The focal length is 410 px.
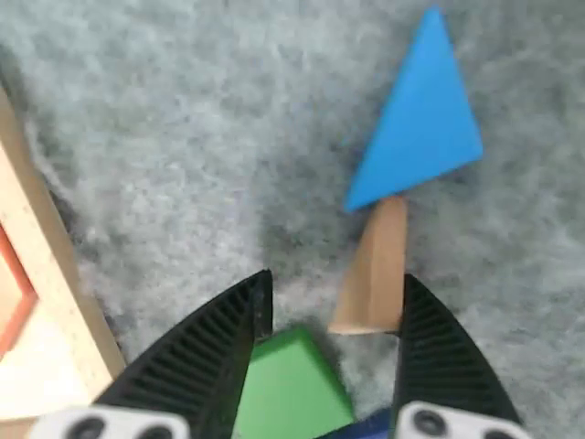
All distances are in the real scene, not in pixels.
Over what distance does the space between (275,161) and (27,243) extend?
0.067 metres

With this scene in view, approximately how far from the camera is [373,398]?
138 mm

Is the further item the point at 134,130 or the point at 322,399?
the point at 322,399

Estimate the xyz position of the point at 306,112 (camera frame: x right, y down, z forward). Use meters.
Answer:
(0.005, -0.025, 0.102)

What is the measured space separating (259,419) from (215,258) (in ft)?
0.181

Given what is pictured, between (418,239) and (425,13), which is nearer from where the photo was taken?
(425,13)

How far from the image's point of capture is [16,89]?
0.333 feet

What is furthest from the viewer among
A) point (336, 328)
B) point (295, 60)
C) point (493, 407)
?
point (336, 328)

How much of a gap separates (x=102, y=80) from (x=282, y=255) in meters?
0.064

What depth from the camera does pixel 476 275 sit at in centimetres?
11.8

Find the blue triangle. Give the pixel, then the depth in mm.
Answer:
(420, 128), 93 mm

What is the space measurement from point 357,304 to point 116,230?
69mm

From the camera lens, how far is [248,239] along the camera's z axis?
0.117 m

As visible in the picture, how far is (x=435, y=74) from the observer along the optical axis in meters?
0.088

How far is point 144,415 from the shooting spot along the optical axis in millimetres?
71

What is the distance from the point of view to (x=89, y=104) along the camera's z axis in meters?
0.102

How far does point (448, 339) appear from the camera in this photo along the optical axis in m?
0.093

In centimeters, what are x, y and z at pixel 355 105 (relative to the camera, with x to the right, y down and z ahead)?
(1.6, -2.6, 10.1)
